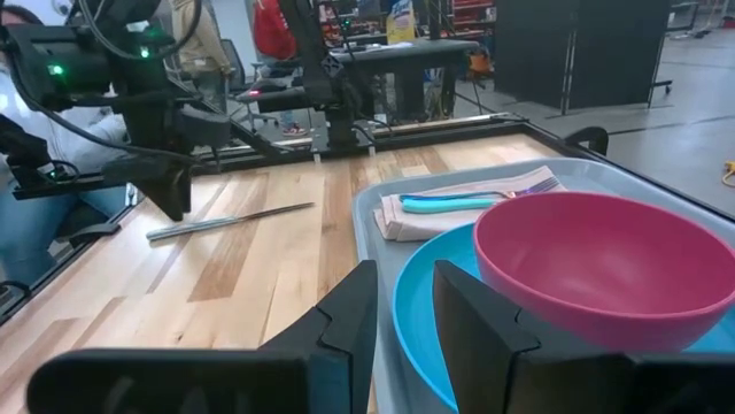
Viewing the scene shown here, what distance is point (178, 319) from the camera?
0.351 m

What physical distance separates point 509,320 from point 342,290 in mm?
35

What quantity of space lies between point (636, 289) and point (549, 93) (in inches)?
167.77

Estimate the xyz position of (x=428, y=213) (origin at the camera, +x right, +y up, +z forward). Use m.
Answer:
(0.075, -0.004, 0.466)

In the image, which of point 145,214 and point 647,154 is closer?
point 145,214

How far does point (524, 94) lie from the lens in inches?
169.06

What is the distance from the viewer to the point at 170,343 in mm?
322

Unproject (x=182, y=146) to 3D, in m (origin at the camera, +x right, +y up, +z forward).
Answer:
(-0.217, 0.074, 0.433)

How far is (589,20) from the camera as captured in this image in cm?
349.0

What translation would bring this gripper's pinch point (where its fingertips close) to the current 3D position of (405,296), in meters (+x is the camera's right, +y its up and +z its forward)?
(0.020, -0.051, 0.193)

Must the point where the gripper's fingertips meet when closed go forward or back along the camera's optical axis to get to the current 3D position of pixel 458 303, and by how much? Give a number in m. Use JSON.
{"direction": "back", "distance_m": 0.027}

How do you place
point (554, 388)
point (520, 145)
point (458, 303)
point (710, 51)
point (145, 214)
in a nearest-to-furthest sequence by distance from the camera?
1. point (554, 388)
2. point (458, 303)
3. point (145, 214)
4. point (520, 145)
5. point (710, 51)

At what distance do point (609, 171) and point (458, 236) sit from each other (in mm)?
292

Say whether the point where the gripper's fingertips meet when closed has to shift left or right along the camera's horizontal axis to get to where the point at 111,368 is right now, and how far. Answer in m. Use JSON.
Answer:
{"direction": "left", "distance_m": 0.035}

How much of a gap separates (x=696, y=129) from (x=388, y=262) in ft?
13.074

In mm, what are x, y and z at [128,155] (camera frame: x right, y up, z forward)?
(-249, 56, 384)

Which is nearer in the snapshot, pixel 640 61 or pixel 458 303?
pixel 458 303

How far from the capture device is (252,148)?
2.527 ft

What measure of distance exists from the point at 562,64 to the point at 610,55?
0.450 metres

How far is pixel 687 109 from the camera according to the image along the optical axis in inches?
143.16

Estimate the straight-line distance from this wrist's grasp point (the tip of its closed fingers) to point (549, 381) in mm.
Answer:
61

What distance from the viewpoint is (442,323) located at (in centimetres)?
9.5

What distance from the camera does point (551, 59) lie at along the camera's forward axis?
149.56 inches

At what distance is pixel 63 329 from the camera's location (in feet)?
1.161

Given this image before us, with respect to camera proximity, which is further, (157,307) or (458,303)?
(157,307)

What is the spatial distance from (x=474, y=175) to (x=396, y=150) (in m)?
0.229

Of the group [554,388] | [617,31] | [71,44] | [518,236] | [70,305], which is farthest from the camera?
[617,31]
